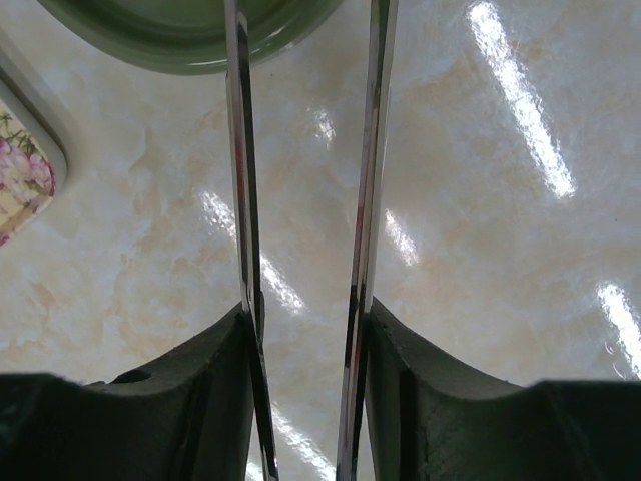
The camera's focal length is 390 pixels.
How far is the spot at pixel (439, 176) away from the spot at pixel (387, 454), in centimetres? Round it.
Around 12 centimetres

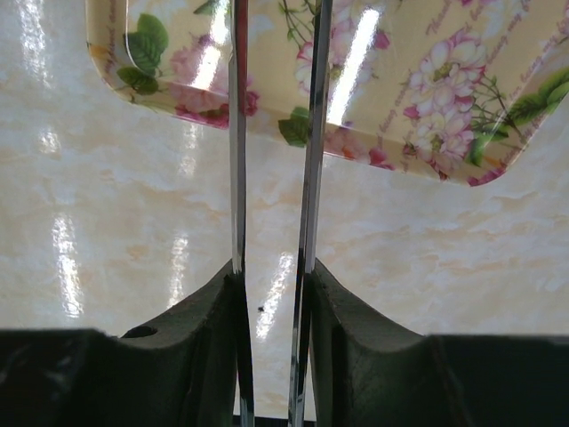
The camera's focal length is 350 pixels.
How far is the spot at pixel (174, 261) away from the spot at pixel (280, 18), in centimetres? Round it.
Around 16 centimetres

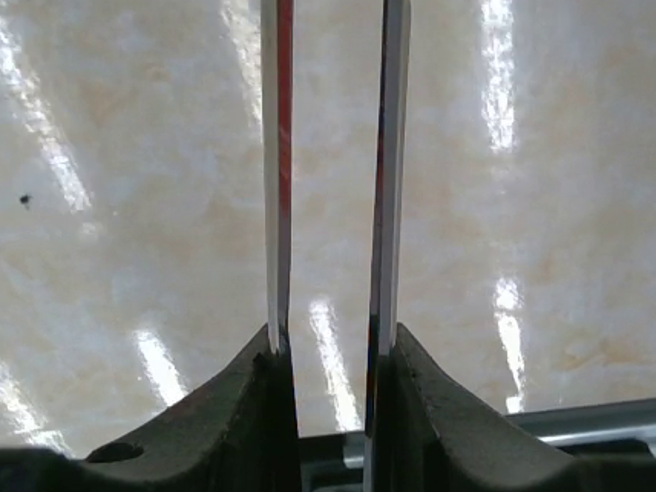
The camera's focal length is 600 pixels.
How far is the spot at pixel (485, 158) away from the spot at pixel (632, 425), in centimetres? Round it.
Around 20 centimetres

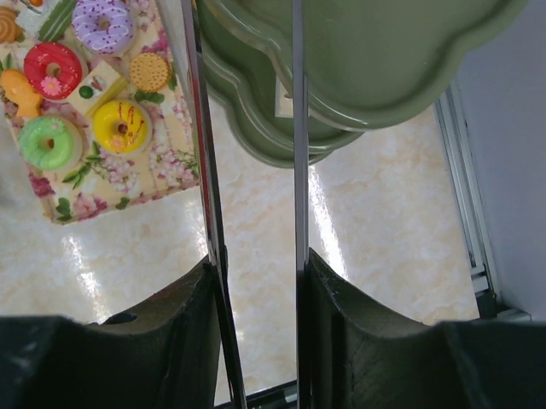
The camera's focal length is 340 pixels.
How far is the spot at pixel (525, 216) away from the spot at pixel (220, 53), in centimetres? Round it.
Around 45 centimetres

